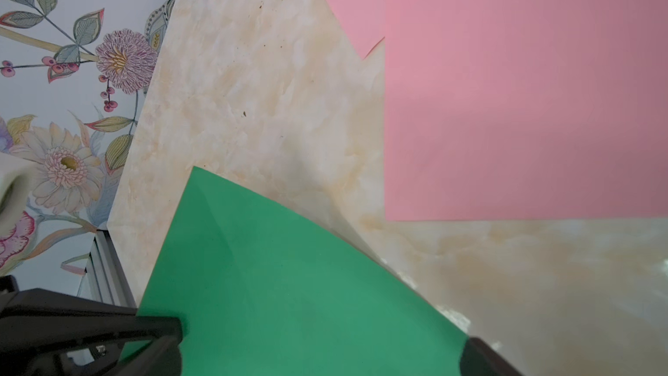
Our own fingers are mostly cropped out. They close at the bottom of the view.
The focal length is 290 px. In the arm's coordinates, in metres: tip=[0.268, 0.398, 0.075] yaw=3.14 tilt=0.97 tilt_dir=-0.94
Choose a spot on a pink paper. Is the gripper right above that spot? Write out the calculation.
Pink paper: pixel (566, 55)
Where the gripper would land: (400, 334)
Offset right in the image ≈ 0.078 m
Offset up in the image ≈ 0.102 m
Image right, in the arm's axes = (cos(yaw), sin(yaw)) = (cos(3.14), sin(3.14)) = (-1.000, 0.002)
Image up, in the arm's axes = (-sin(yaw), cos(yaw)) = (-0.002, -1.000)
Move = offset right * image right + offset up * image up = 0.078 * (-1.000, 0.002) + 0.102 * (-0.002, -1.000) = (-0.078, -0.102) m
New position = tip + move = (0.268, 0.398) + (-0.078, -0.102) = (0.190, 0.296) m
Distance to move = sqrt((-0.078)^2 + (-0.102)^2) = 0.128 m
Lined up (within 0.02 m)? 0.128 >= 0.02, so no
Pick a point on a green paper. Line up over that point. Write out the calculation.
Green paper: pixel (319, 356)
Where the gripper would land: (400, 334)
Offset right in the image ≈ -0.048 m
Offset up in the image ≈ -0.015 m
Image right, in the arm's axes = (cos(yaw), sin(yaw)) = (cos(3.14), sin(3.14)) = (-1.000, 0.002)
Image up, in the arm's axes = (-sin(yaw), cos(yaw)) = (-0.002, -1.000)
Move = offset right * image right + offset up * image up = -0.048 * (-1.000, 0.002) + (-0.015) * (-0.002, -1.000) = (0.048, 0.015) m
New position = tip + move = (0.268, 0.398) + (0.048, 0.015) = (0.316, 0.413) m
Distance to move = sqrt(0.048^2 + 0.015^2) = 0.050 m
Already lined up (within 0.02 m)? 0.050 >= 0.02, so no
